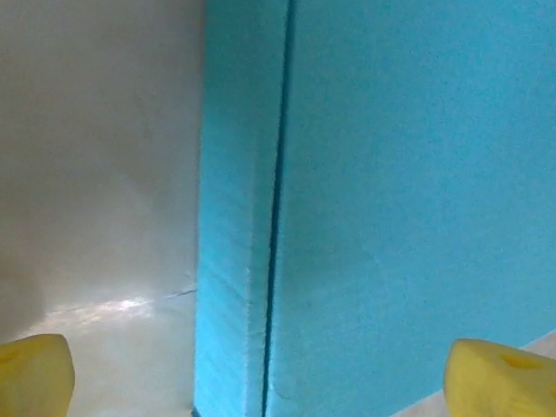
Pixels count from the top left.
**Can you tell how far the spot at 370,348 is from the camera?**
5.1 inches

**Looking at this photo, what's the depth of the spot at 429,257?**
5.3 inches

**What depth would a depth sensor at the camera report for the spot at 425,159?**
4.8 inches

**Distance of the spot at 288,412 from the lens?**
4.6 inches

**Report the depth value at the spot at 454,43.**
4.6 inches

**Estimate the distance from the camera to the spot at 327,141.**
4.0 inches

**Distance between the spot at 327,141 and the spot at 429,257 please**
2.2 inches

